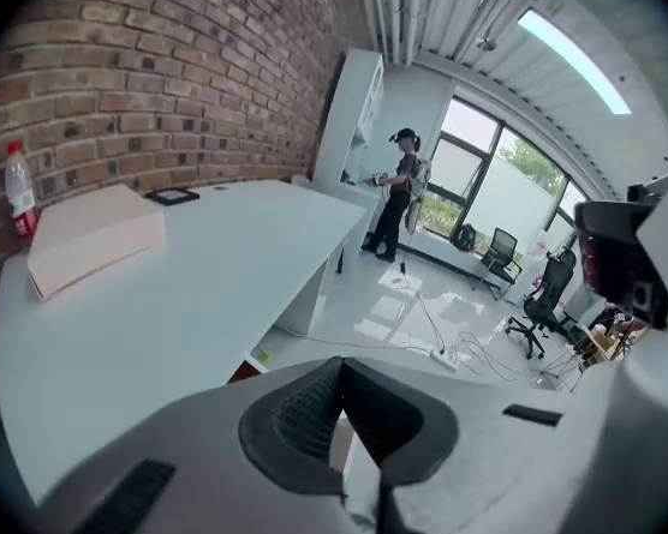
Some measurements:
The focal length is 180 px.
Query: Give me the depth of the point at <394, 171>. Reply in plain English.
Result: The z-distance from the camera to the point at <394, 171> is 239.8 cm.
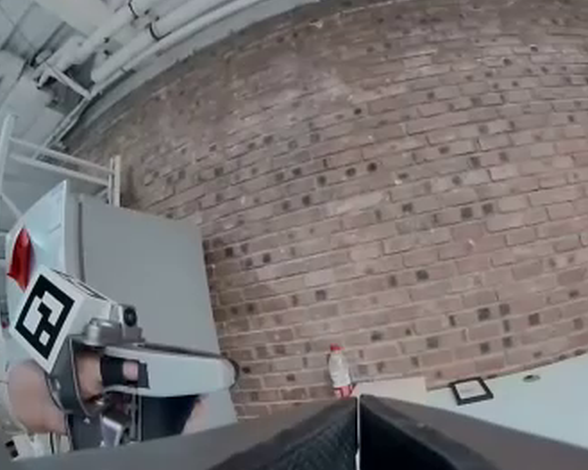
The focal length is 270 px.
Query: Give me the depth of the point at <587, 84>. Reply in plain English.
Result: The z-distance from the camera to the point at <587, 84> is 65.5 cm.
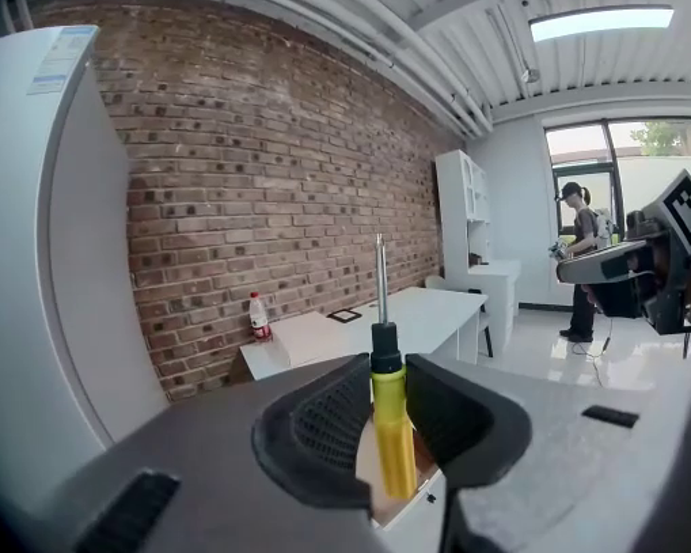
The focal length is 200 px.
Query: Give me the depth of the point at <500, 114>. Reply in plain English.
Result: The z-distance from the camera to the point at <500, 114> is 182.1 cm.
